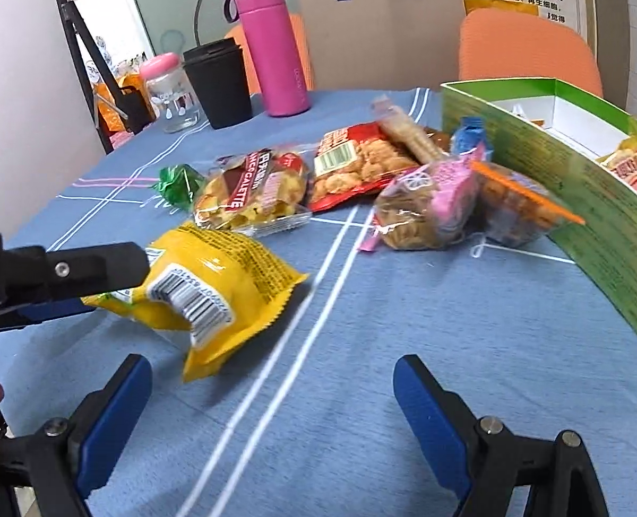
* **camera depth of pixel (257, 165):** 25 cm
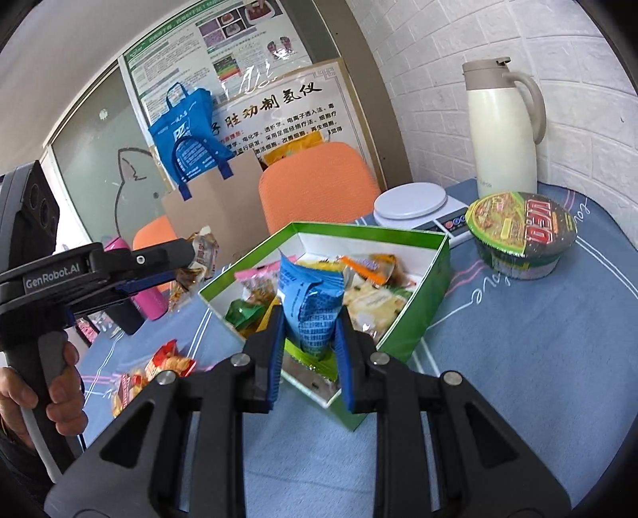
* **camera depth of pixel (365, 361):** 8 cm
